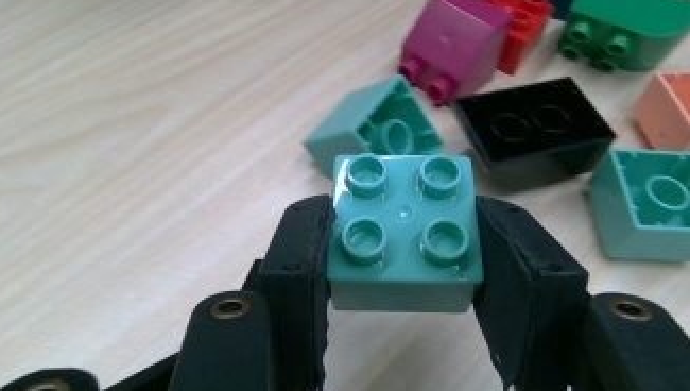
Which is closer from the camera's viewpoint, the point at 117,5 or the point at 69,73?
the point at 69,73

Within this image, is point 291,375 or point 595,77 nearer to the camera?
point 291,375

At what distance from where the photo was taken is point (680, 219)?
15.2 centimetres

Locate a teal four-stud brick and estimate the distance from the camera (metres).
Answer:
(402,232), 0.099 metres

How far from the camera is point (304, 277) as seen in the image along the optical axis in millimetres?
75

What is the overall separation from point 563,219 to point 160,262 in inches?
5.53

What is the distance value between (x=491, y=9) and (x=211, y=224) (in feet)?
0.44

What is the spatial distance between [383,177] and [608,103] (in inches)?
5.68

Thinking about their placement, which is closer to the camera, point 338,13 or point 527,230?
point 527,230

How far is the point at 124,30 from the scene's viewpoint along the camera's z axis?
22.6cm

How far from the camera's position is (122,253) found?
0.16 metres

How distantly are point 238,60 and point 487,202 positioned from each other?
0.494 feet

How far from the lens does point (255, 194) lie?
170 millimetres

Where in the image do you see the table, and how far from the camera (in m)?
(105, 149), 0.183 m

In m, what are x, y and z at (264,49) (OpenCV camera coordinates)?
(-0.037, -0.067, 0.217)

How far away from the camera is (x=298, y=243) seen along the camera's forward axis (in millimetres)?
85

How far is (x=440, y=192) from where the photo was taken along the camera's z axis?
10.3cm

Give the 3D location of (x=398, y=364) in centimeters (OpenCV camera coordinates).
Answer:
(1.6, 5.0, 13.3)

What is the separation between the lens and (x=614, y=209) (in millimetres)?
147
